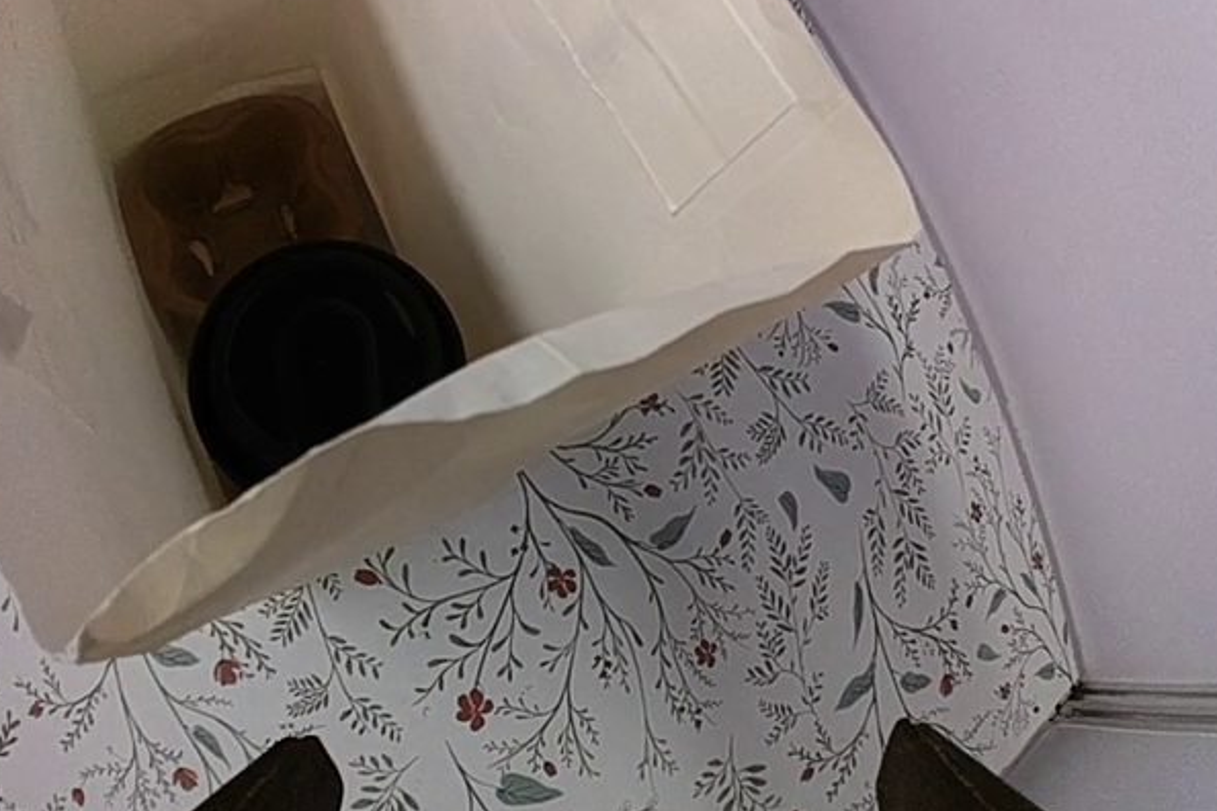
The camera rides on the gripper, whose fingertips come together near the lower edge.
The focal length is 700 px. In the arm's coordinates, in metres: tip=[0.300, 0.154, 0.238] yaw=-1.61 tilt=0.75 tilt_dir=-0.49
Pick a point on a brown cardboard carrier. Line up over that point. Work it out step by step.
Brown cardboard carrier: pixel (244, 191)
Spot straight below the gripper: (415, 642)
Gap right in the image ≈ -0.095 m
Gap up in the image ≈ 0.208 m
Image right, in the arm's axes = (cos(yaw), sin(yaw)) = (cos(-1.61), sin(-1.61)) = (-0.039, -0.999)
Image up, in the arm's axes = (-sin(yaw), cos(yaw)) = (0.999, -0.039)
Move = gap right · image right + gap up · image up = -0.095 · (-0.039, -0.999) + 0.208 · (0.999, -0.039) = (0.211, 0.087) m
Goal = tip + move = (0.300, 0.154) + (0.211, 0.087) = (0.511, 0.241) m
Length of the move = √(0.211² + 0.087²) = 0.228 m
Lined up before moving (within 0.02 m)? 0.228 ≥ 0.02, so no
